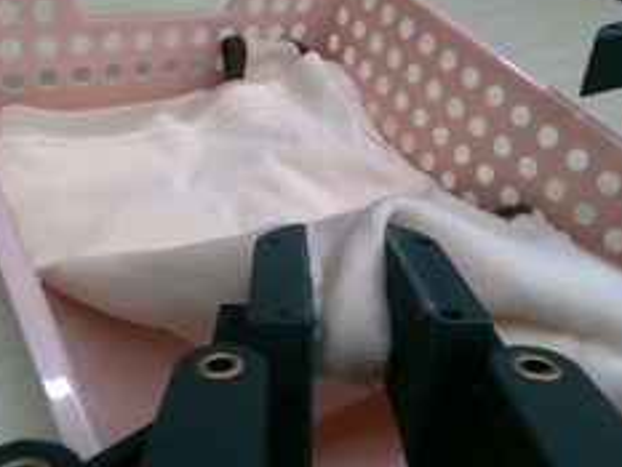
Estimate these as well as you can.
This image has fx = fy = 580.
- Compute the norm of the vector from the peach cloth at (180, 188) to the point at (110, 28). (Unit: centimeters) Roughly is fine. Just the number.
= 8
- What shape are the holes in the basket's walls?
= The holes are round.
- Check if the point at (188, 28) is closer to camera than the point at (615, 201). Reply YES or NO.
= NO
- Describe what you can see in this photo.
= A dark two-fingered gripper is pinching a fold of pale, soft fabric. The fabric lies in a pink plastic basket with perforated walls, which sits on a light-coloured surface.
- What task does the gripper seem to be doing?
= Handling fabric in a basket
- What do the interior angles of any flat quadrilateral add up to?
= 360 degrees
